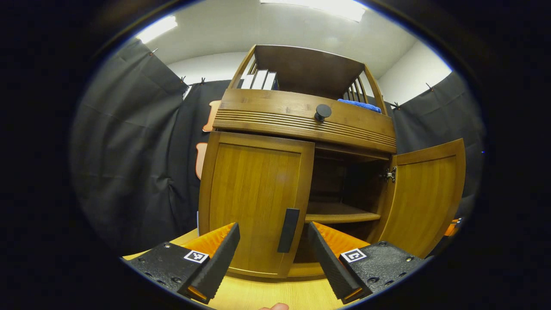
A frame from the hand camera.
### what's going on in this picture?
a two-jawed gripper with orange and black fingers is facing a wooden cabinet in a room hung with dark curtains.

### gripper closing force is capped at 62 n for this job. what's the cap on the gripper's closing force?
62 n

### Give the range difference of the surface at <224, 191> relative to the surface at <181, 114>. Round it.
-62 cm

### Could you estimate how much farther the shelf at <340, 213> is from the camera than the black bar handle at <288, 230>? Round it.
11 cm

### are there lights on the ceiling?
yes, there are

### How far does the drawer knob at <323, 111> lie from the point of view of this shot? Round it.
30 cm

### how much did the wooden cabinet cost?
can't tell from the photo

